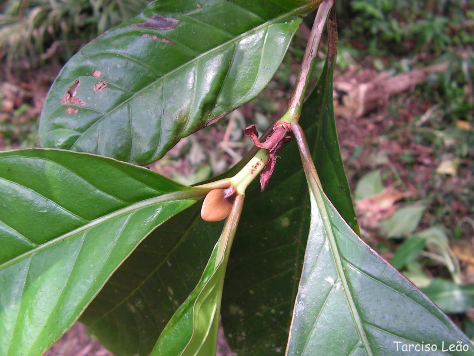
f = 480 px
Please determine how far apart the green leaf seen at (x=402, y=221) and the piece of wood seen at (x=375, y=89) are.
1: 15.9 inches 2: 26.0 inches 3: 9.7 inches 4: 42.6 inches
1: 15.9 inches
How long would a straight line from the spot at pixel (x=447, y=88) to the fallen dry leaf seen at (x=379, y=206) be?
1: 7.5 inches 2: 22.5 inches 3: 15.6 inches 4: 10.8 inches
3: 15.6 inches
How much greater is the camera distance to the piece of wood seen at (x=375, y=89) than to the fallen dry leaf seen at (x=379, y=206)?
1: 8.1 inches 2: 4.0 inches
1: 8.1 inches
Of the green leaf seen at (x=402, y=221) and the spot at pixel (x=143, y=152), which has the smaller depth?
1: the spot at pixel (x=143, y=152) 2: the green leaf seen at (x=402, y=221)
1: the spot at pixel (x=143, y=152)
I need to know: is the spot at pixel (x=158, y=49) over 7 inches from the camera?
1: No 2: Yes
2: Yes
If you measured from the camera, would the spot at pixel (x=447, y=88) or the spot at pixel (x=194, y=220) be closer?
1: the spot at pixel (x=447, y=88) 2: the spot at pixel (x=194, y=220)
2: the spot at pixel (x=194, y=220)
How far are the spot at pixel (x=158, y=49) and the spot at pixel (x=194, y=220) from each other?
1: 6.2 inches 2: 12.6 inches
1: 6.2 inches
